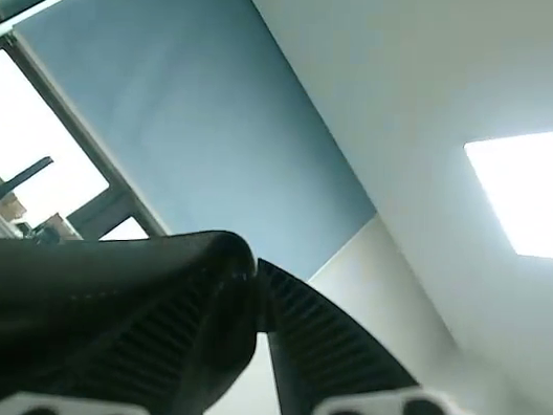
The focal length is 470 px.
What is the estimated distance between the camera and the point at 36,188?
7.268ft

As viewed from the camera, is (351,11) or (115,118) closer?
(351,11)

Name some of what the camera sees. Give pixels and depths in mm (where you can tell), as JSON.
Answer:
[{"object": "window", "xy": [25, 147]}, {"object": "blue-grey wall", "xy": [192, 104], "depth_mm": 2093}, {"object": "bright light panel", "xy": [538, 192], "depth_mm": 1452}]

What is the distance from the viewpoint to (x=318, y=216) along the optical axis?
2.462m

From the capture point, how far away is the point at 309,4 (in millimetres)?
1756

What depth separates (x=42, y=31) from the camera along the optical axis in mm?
1825

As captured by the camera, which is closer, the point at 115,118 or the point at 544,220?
the point at 544,220

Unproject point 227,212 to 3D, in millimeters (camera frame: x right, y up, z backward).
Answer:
(-236, -23, -2286)

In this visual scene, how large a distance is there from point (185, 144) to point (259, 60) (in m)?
0.508

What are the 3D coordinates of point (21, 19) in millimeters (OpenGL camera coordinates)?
(-980, 723, -1780)

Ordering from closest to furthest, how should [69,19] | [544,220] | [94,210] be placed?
1. [544,220]
2. [69,19]
3. [94,210]

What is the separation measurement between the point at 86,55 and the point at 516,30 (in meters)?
1.552

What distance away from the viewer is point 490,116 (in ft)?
4.770

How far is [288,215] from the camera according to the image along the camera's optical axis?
2402 millimetres

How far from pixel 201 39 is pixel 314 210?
39.28 inches

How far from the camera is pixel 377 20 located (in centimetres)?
154.9

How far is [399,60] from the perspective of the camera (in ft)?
5.223

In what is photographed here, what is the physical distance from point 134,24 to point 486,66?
1359mm
